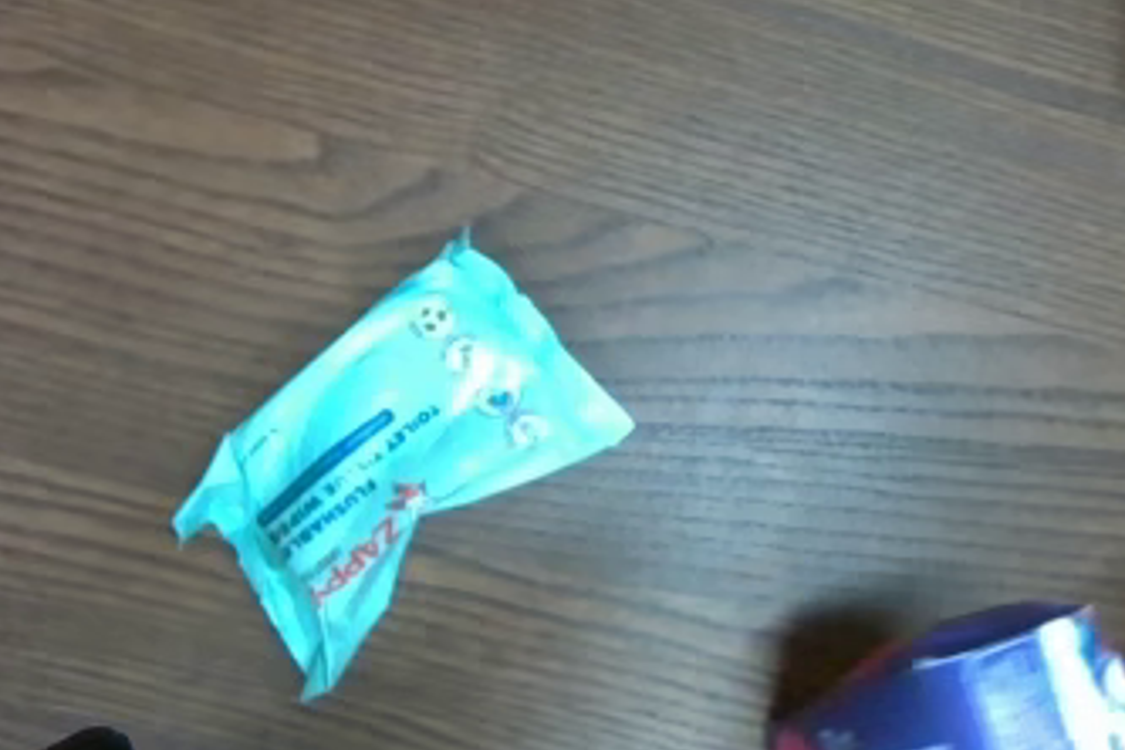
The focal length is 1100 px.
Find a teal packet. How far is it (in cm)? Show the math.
Pixel: (444, 403)
Edge pixels: (252, 582), (550, 328)
Apparent size = √((550 - 252)² + (582 - 328)²) = 392 px
Real size ≈ 11.8 cm
Distance = focal length · real size / apparent size = 1100 · 11.8 / 392 = 33.1 cm
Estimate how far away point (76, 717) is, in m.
0.328
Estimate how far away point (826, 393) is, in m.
0.376
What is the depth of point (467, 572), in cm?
35.1
